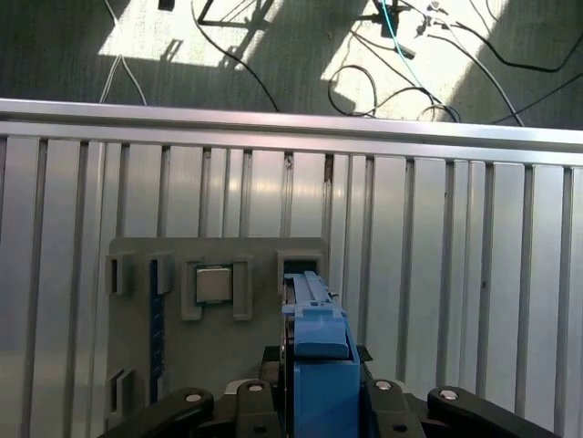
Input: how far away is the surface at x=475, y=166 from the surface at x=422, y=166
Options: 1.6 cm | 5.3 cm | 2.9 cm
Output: 5.3 cm
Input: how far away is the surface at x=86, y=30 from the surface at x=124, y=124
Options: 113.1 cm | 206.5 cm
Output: 113.1 cm
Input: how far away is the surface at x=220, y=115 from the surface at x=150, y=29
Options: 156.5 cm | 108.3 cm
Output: 108.3 cm
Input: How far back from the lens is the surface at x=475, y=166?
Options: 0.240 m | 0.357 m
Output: 0.357 m
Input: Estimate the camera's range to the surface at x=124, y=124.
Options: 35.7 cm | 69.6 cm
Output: 35.7 cm
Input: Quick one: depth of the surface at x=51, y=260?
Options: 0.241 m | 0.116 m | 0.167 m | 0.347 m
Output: 0.347 m
